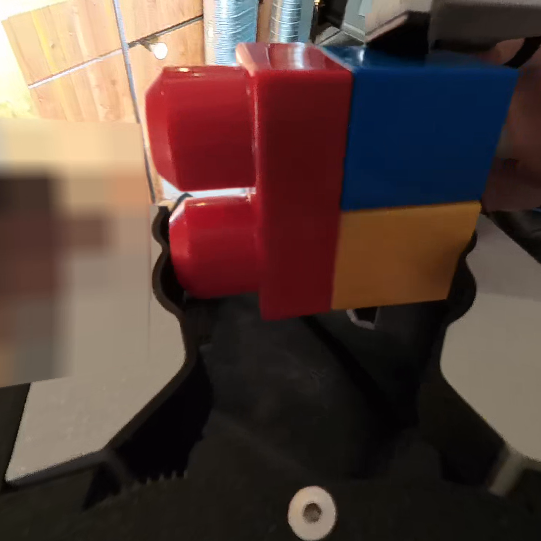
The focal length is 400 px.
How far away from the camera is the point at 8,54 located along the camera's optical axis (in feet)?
6.60

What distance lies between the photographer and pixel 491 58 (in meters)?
0.12

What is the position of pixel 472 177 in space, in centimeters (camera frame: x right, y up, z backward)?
(4.9, 2.3, -8.9)

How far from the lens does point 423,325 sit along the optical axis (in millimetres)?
449

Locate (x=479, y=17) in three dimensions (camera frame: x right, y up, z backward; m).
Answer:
(0.057, 0.068, -0.095)

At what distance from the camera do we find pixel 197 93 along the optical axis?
81 millimetres

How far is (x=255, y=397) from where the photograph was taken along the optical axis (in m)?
0.46

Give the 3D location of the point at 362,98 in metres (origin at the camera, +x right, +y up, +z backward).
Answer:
(0.020, 0.036, -0.077)

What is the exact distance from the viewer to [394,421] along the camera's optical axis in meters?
0.47

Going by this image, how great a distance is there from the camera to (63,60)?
2.83 m

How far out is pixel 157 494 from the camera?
5.6 centimetres

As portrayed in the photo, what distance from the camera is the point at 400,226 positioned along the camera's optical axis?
0.10 meters
